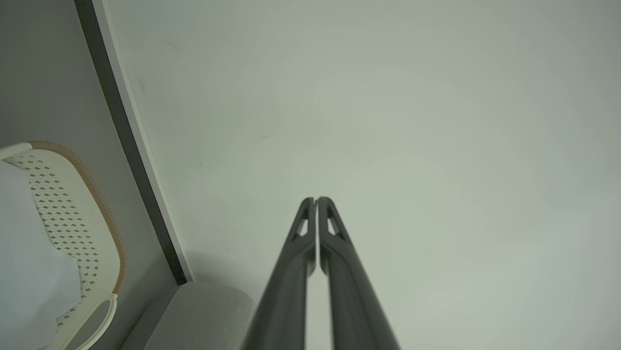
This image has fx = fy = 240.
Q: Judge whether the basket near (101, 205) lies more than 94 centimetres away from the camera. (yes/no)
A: No
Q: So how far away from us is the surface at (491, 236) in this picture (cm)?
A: 73.8 centimetres
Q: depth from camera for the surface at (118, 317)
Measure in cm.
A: 58.5 centimetres
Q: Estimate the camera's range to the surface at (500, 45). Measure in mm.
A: 489 millimetres
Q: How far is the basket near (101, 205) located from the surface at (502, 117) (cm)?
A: 86.2 centimetres
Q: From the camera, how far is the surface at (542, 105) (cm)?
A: 54.5 centimetres
